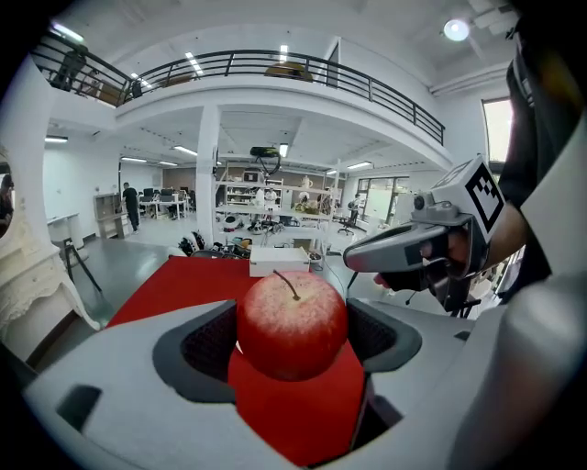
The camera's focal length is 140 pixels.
How far from the camera would you say the point at (295, 346) is?
0.074 m

Give a pixel on the apple, and its distance along the optical axis in meters.
(292, 324), 0.080 m

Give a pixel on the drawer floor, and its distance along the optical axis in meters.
No drawer floor in view, so I can't say.

